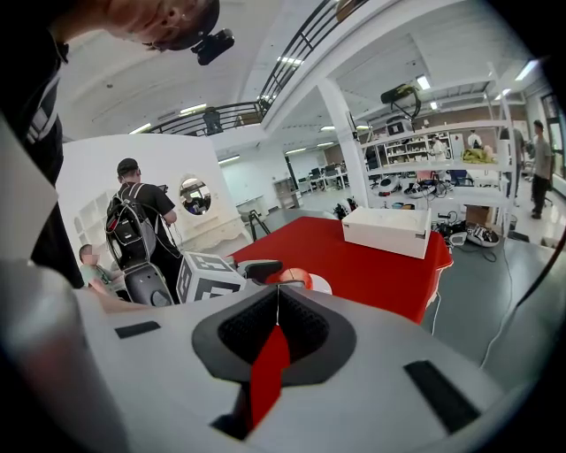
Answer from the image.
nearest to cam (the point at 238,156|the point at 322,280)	The point at 322,280
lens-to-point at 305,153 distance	5.9 meters
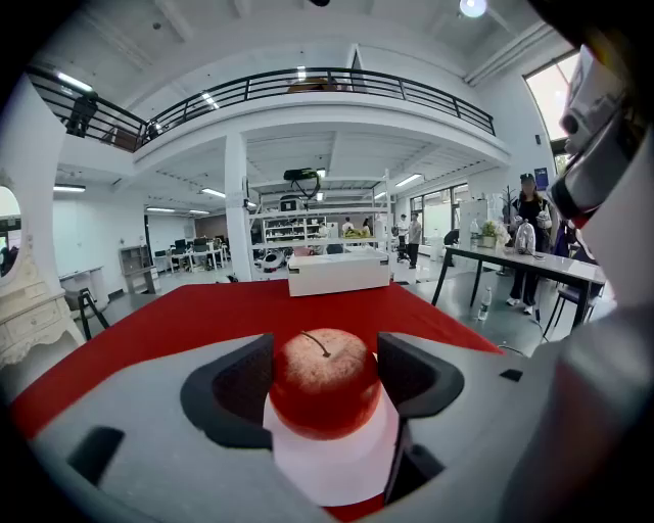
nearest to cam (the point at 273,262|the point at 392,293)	The point at 392,293
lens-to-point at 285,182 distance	1.9 meters
